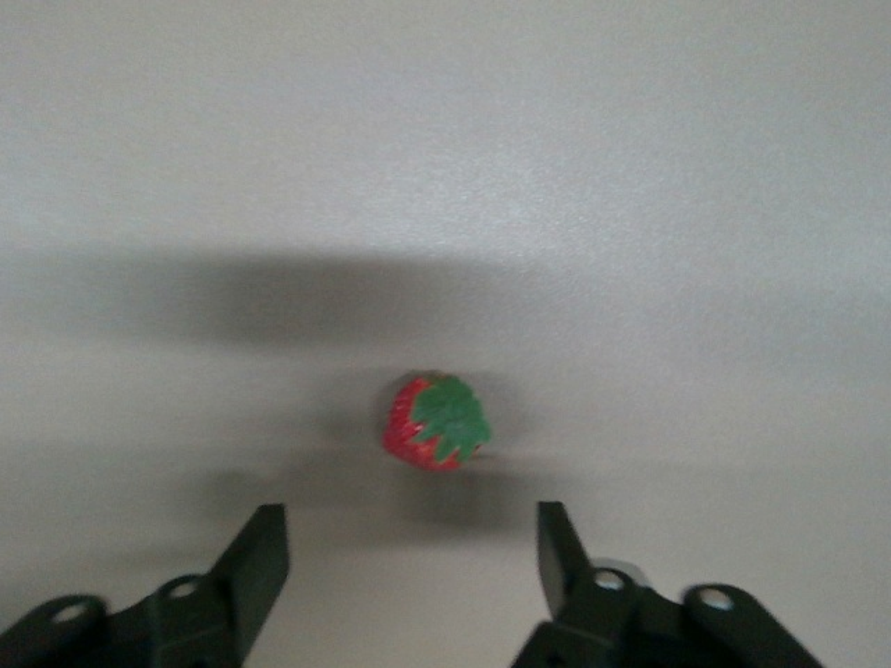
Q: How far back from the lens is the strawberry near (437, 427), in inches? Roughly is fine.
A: about 7 inches
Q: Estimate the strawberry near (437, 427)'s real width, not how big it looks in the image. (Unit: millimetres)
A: about 32 millimetres
